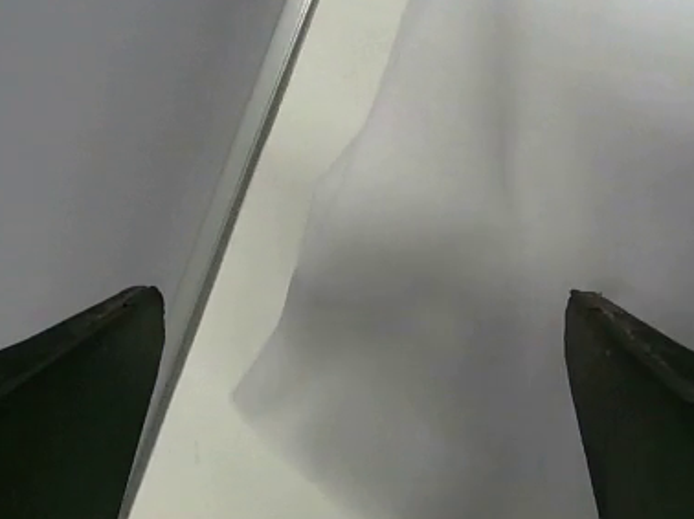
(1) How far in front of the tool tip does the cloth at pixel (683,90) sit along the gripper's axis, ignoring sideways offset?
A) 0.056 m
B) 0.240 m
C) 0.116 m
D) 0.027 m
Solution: A
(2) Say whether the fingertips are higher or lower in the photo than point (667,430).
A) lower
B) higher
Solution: B
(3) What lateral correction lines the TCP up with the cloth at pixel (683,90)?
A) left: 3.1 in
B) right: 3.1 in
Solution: B
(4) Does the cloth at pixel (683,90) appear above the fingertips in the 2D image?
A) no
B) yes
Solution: B
